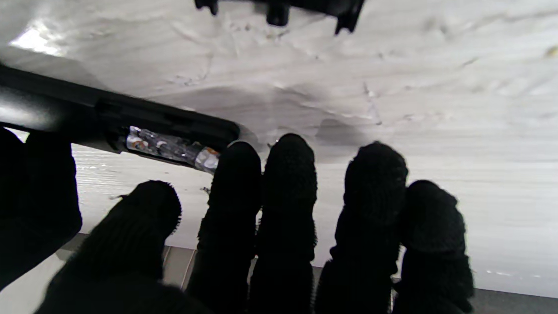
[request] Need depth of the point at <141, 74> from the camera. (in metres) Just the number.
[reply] 0.097
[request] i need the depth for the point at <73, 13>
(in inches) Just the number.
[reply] 3.1
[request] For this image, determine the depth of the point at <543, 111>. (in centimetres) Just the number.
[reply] 8.5
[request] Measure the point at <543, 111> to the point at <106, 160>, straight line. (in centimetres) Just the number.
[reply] 21.8
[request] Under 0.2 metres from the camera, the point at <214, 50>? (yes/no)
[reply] Yes.
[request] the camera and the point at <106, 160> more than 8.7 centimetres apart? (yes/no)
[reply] Yes.
